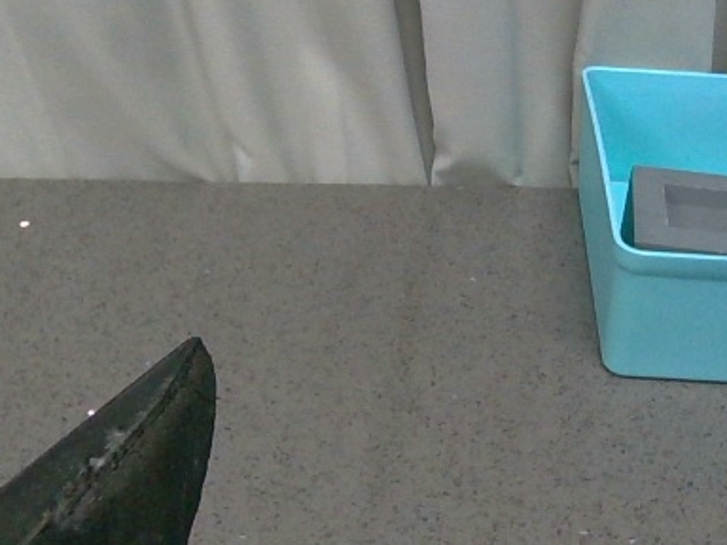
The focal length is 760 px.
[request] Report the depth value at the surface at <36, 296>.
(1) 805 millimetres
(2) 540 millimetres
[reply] (2) 540 millimetres
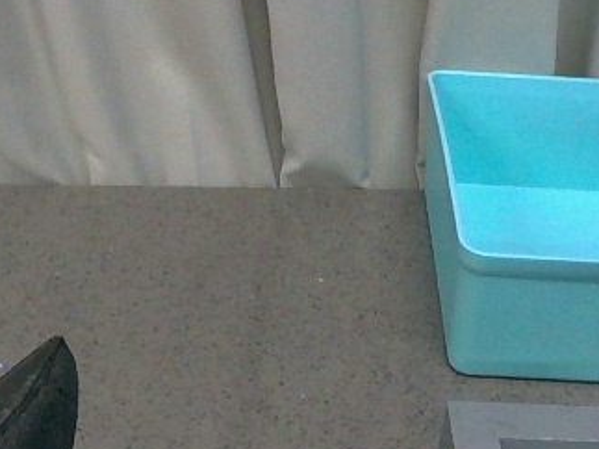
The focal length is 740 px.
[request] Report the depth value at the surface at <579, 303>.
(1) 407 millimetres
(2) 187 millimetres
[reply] (1) 407 millimetres
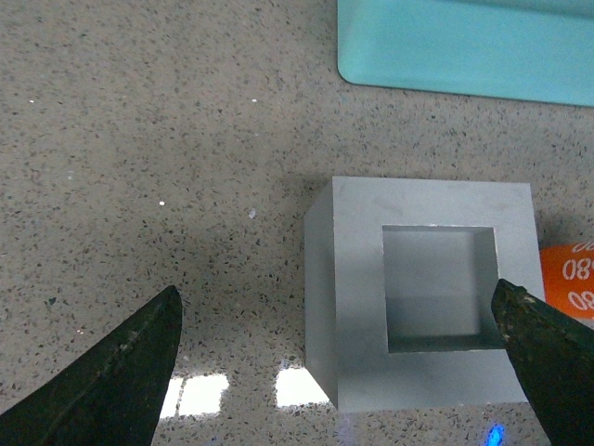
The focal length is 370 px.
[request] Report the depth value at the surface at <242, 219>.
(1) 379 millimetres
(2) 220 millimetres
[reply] (2) 220 millimetres
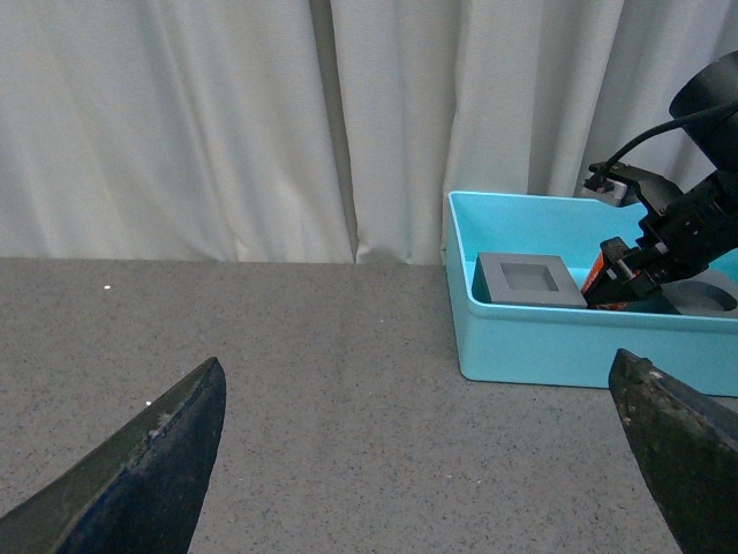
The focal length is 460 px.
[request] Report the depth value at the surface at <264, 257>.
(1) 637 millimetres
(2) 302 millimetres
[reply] (1) 637 millimetres
